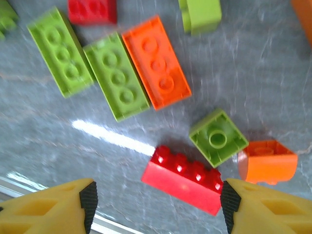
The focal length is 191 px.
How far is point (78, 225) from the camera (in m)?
0.074
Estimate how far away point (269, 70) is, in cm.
14.7
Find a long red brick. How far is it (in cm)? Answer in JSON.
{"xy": [185, 180], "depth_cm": 14.1}
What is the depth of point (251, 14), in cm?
14.2
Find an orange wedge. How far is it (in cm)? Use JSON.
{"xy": [268, 161], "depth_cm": 13.0}
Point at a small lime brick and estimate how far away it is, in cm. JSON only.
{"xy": [218, 138], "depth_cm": 14.6}
